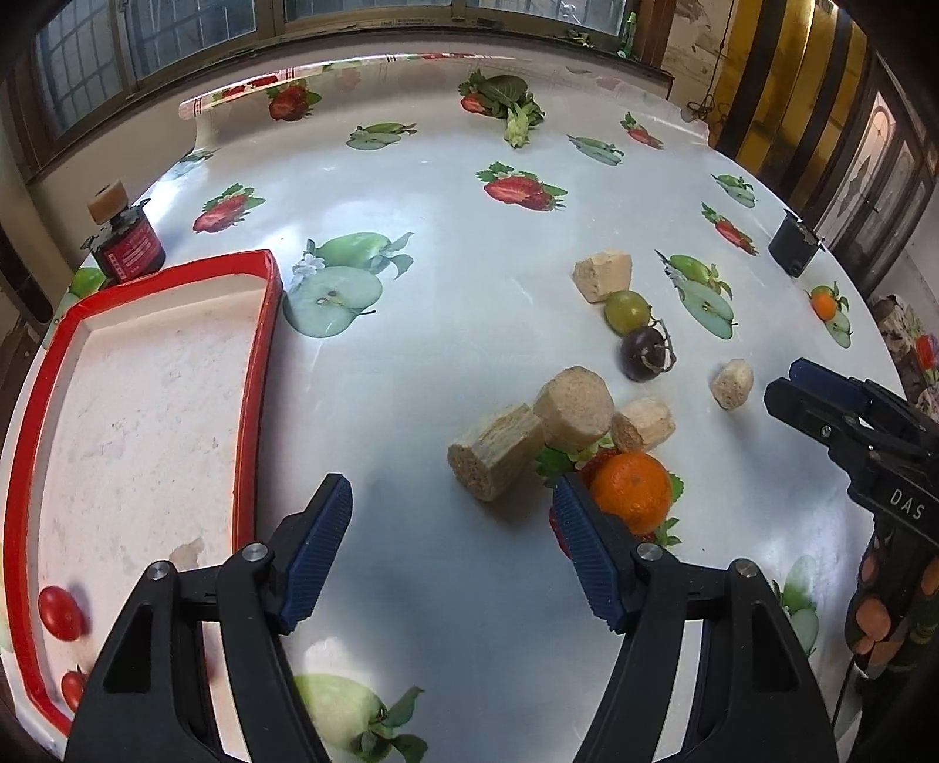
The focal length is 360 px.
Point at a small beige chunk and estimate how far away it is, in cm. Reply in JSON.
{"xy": [490, 454], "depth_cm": 13.0}
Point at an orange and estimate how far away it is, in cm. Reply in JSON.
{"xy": [631, 488], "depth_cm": 12.2}
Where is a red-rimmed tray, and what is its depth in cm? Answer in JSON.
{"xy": [239, 300], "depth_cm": 19.4}
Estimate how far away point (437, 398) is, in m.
0.170
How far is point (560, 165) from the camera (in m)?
0.313
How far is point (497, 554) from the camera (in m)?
0.135
